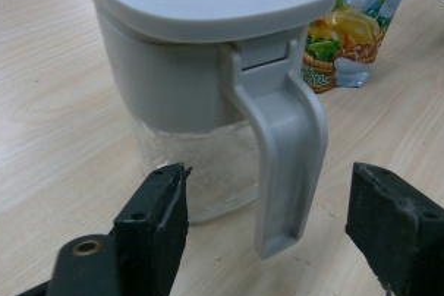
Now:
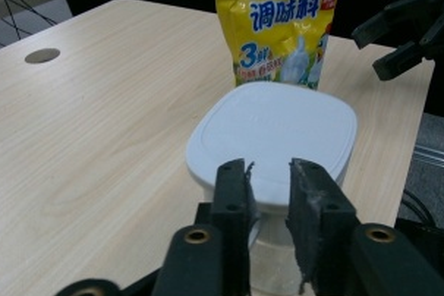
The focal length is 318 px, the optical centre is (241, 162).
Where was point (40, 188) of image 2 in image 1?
[20, 90]
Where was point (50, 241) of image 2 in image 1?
[11, 150]
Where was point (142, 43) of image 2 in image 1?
out of view
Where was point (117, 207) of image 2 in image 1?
[103, 128]
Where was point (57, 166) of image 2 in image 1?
[48, 70]
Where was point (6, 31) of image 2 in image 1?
out of view
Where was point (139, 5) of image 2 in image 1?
out of view
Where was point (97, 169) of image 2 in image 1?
[93, 81]
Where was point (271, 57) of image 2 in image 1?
out of view
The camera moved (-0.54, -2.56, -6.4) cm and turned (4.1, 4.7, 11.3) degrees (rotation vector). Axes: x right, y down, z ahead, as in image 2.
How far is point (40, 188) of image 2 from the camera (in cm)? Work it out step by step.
Same point in image 1: (20, 90)
Lens distortion: small
With the camera's turn undone = (20, 90) rotated by (-4.1, -4.7, -11.3) degrees = (-27, 159)
Disparity in x = -27 - 40 = -67 px
Pixels from centre = -27 - 241 = -268 px
Depth = (focal length * move right - pixels from centre * move ahead) / disparity = (318 * (-0.54) - (-268) * (-6.4)) / (-67) = (-171.72 - 1715.2) / (-67) = -1886.92 / (-67) = 28.2 cm
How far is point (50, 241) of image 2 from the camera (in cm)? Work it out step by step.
Same point in image 1: (11, 150)
Lens distortion: small
With the camera's turn undone = (11, 150) rotated by (-4.1, -4.7, -11.3) degrees = (-28, 224)
Disparity in x = -28 - 50 = -78 px
Pixels from centre = -28 - 241 = -269 px
Depth = (focal length * move right - pixels from centre * move ahead) / disparity = (318 * (-0.54) - (-269) * (-6.4)) / (-78) = (-171.72 - 1721.6) / (-78) = -1893.32 / (-78) = 24.3 cm
